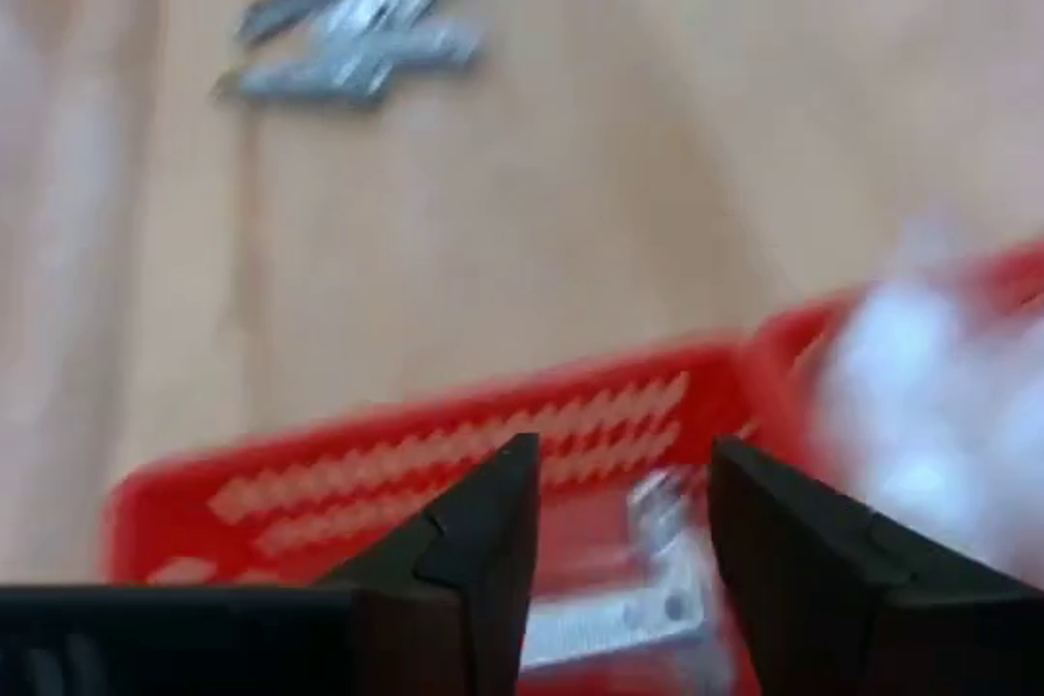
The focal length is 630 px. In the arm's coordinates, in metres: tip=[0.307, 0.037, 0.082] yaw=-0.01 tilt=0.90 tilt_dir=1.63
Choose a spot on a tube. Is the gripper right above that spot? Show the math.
Tube: at (658, 563)
Going straight down, the gripper lands at: (619, 558)
Error right in the picture ≈ 0.011 m
Error up in the picture ≈ -0.001 m
Picture right, in the arm's axes = (cos(yaw), sin(yaw)) = (cos(-0.01), sin(-0.01)) = (1.000, -0.010)
Picture up, in the arm's axes = (-sin(yaw), cos(yaw)) = (0.010, 1.000)
Move = error right × picture right + error up × picture up = 0.011 × (1.000, -0.010) + (-0.001) × (0.010, 1.000) = (0.011, -0.001) m
Goal = tip + move = (0.307, 0.037) + (0.011, -0.001) = (0.318, 0.036) m
Length of the move = √(0.011² + (-0.001)²) = 0.011 m
Lined up (within 0.02 m)? 0.011 < 0.02, so yes
